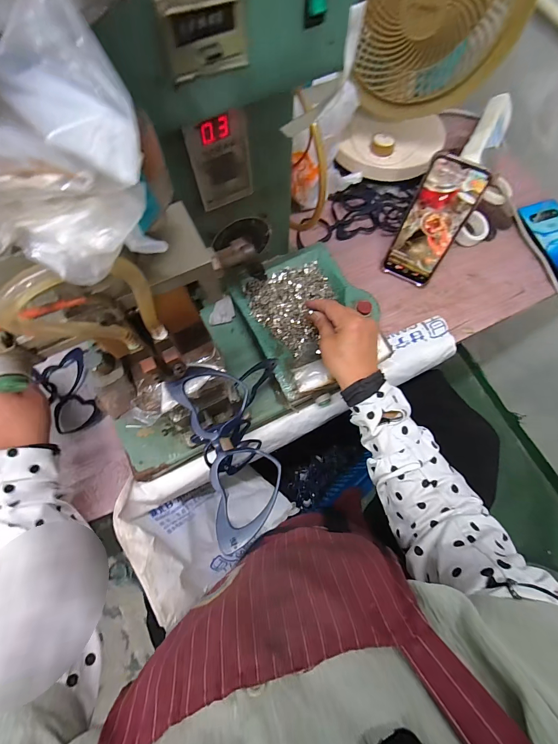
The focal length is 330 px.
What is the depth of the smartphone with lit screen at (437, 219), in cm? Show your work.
Endpoints: (464, 160), (405, 280)
True size ≈ 19.0 cm
Apparent size = sqrt((464 - 405)^2 + (280 - 160)^2) = 134 px
Distance from the camera = focal length * true size / apparent size = 330 * 19.0 / 134 = 46.8 cm
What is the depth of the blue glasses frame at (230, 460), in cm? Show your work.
Endpoints: (192, 364), (252, 544)
True size ≈ 15.3 cm
Apparent size = sqrt((252 - 192)^2 + (544 - 364)^2) = 190 px
Distance from the camera = focal length * true size / apparent size = 330 * 15.3 / 190 = 26.6 cm
